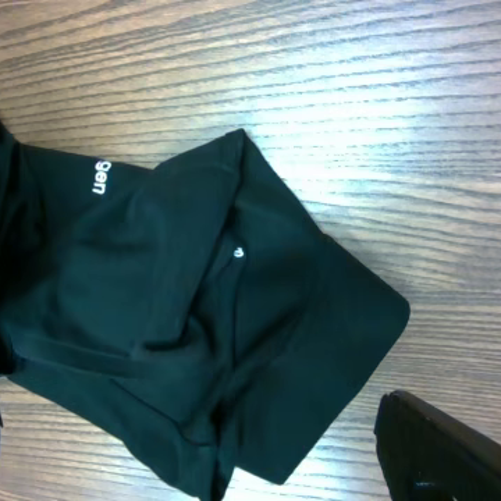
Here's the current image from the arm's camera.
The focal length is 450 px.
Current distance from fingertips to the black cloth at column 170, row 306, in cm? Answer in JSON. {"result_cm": 19.5}
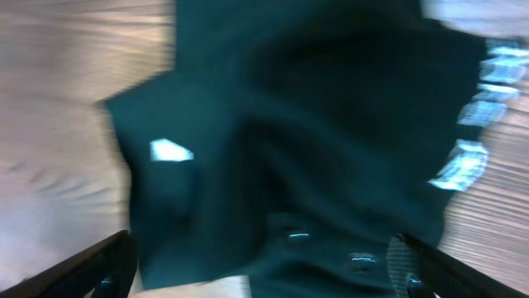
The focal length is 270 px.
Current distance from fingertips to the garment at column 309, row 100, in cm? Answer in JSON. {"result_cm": 11.8}
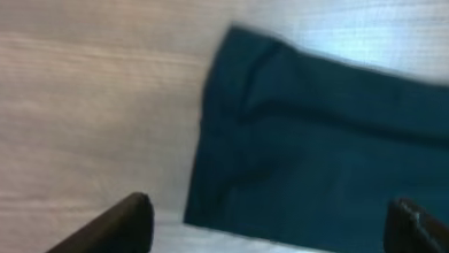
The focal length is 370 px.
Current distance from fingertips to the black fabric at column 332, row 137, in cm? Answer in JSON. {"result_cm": 30.7}
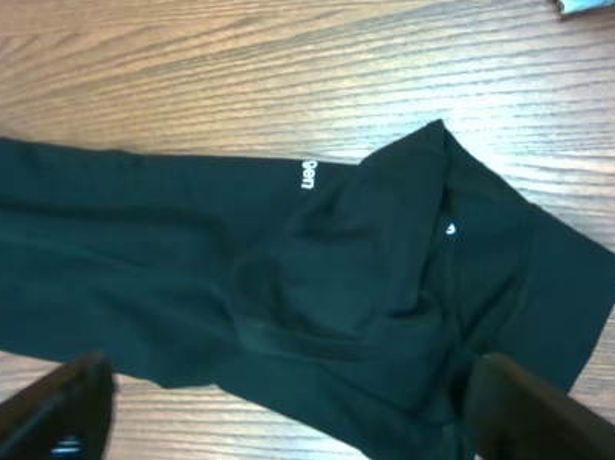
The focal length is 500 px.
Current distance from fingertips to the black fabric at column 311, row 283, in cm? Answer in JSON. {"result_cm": 25.7}
